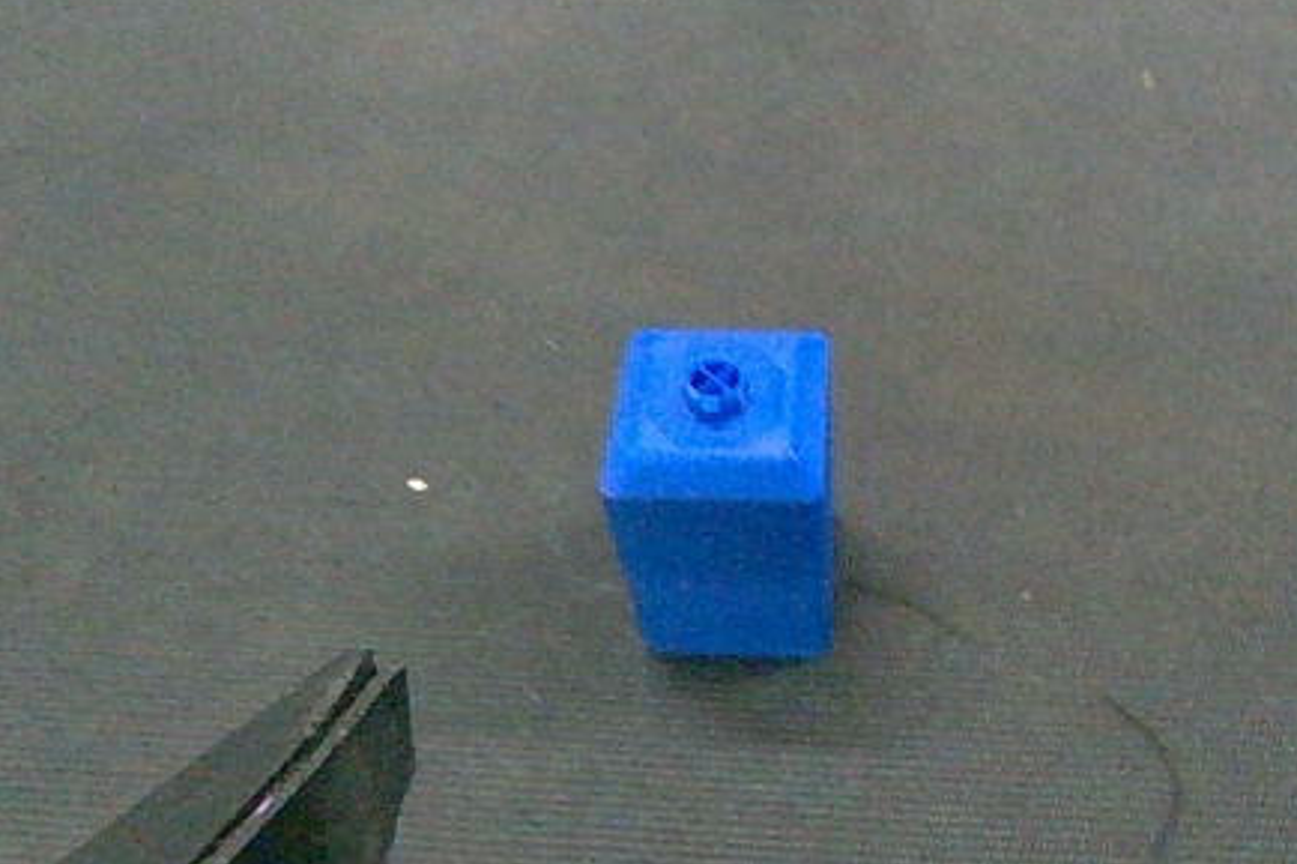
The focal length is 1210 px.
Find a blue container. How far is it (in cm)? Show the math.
Position in the image: (715, 476)
Edges: (602, 494), (832, 494)
Size in pixels = 832 − 602 = 230 px
Real size ≈ 4.7 cm
Distance from the camera = focal length × real size ÷ size in pixels = 1210 × 4.7 ÷ 230 = 24.7 cm
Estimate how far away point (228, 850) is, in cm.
7.6
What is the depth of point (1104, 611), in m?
0.303
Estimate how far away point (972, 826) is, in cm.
26.9
